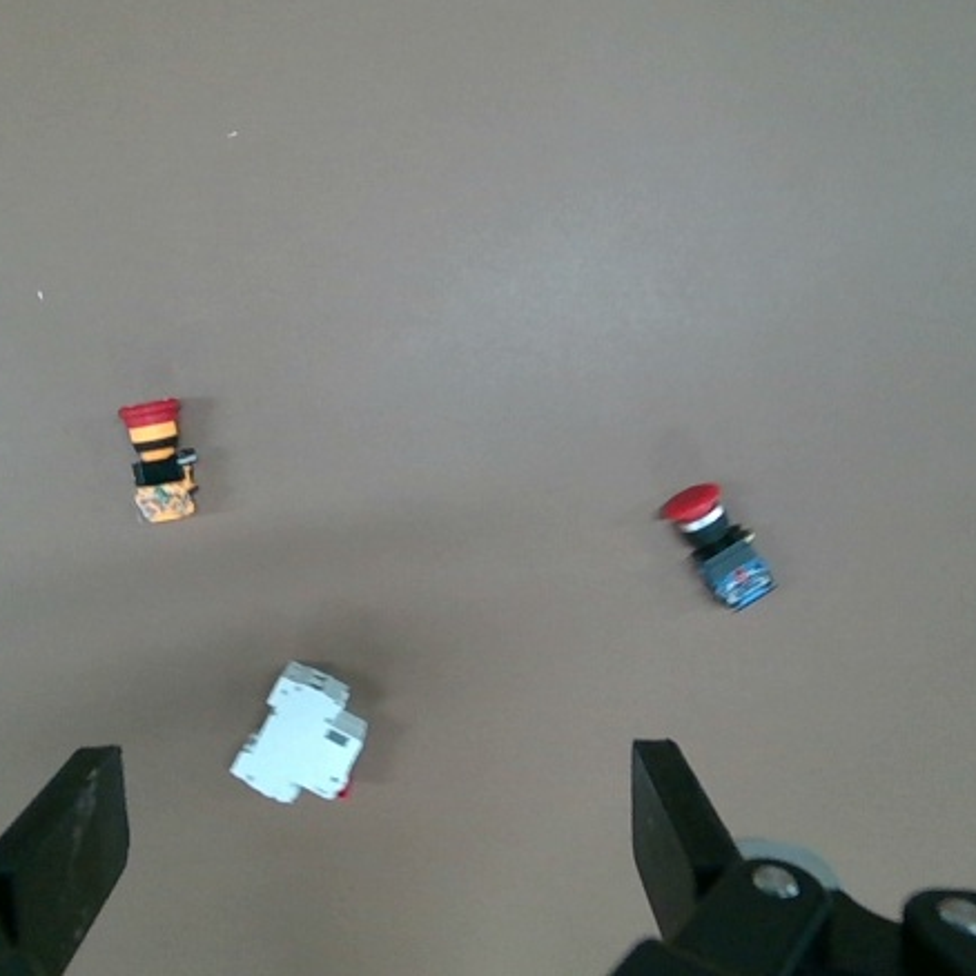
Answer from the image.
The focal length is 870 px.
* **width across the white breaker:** 2.6 inches
